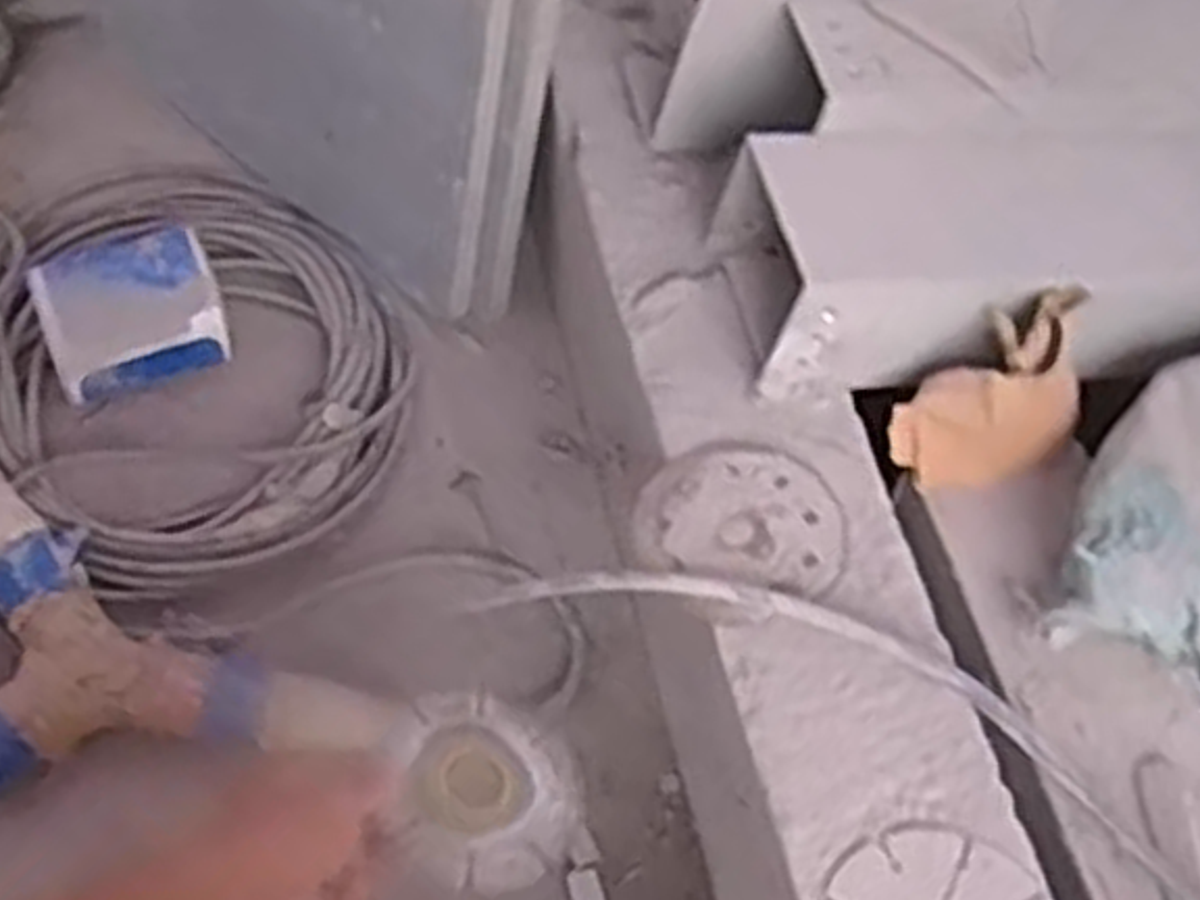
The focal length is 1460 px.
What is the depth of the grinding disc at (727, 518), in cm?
74.7
